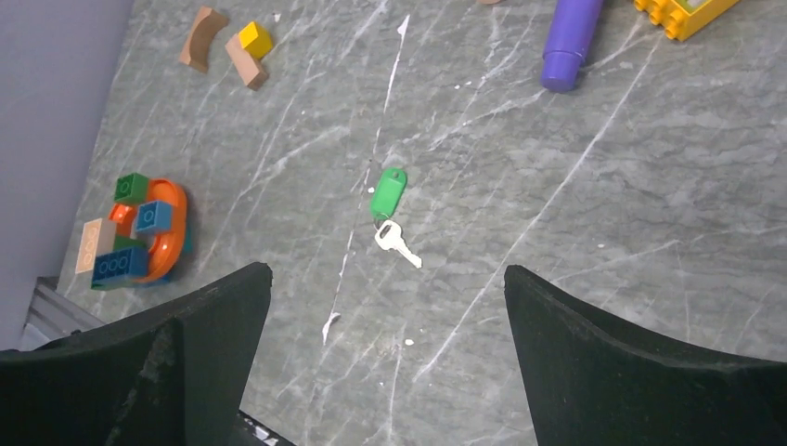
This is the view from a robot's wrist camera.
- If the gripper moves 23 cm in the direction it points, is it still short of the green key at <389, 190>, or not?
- nope
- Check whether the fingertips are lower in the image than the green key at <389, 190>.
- yep
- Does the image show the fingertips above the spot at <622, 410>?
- yep
